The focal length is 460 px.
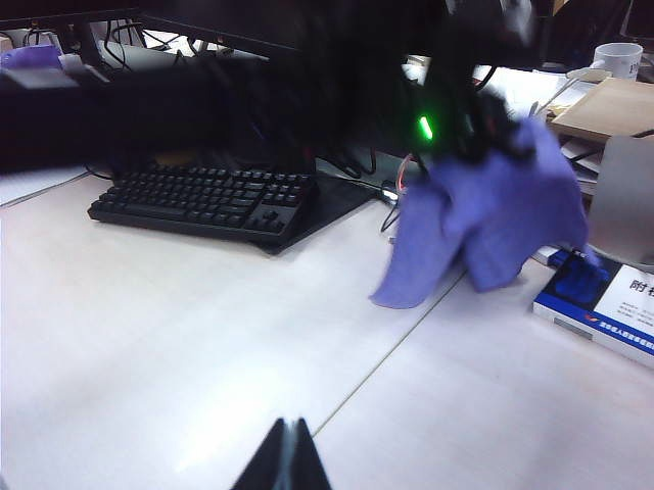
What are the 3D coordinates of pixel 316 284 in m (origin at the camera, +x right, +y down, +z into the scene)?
(-0.021, 0.052, 0.596)

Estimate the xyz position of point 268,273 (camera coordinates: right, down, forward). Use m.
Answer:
(-0.087, 0.040, 0.623)

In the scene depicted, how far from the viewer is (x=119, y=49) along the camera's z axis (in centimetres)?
105.6

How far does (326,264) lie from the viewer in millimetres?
625

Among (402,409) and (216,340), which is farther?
(216,340)

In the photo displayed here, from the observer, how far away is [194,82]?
28.1cm

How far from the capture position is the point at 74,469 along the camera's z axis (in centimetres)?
42.3

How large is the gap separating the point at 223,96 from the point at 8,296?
544mm

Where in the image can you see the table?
(154,338)

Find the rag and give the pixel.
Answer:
[491,218]

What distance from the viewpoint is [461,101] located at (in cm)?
35.7

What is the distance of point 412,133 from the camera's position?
35.0 centimetres

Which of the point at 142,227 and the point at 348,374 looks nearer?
the point at 348,374

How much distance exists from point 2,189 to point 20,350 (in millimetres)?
489

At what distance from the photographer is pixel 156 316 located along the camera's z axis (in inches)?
22.73

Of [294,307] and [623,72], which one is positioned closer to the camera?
[294,307]

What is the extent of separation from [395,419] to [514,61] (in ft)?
1.564

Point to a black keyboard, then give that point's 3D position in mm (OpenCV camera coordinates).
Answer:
[205,199], at (-195, -68, 714)

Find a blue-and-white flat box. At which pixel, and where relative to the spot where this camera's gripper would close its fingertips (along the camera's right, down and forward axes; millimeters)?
(603, 307), offset (287, 29, 384)

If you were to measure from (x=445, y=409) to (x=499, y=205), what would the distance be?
196 millimetres

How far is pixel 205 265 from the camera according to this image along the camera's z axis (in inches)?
25.67
